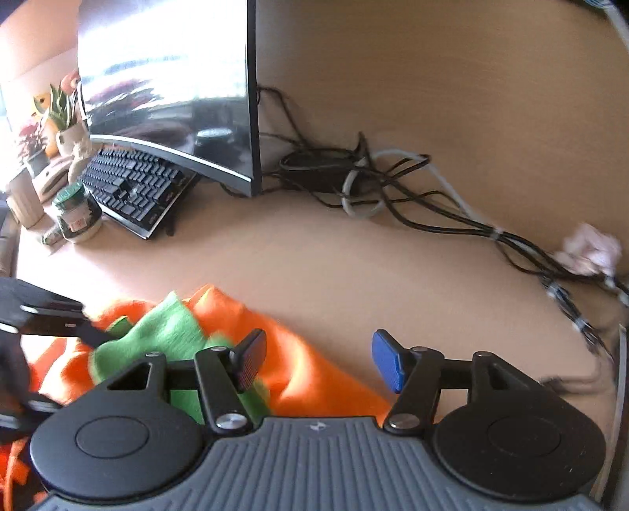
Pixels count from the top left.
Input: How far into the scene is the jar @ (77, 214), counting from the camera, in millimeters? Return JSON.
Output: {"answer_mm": 320}
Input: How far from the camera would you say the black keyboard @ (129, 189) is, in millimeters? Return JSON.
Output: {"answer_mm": 358}
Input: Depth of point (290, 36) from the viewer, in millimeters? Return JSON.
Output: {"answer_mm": 287}
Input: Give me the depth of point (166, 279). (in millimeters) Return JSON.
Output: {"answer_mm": 277}
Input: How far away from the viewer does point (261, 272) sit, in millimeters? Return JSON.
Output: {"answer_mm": 280}
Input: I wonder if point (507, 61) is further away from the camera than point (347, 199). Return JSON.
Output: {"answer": false}
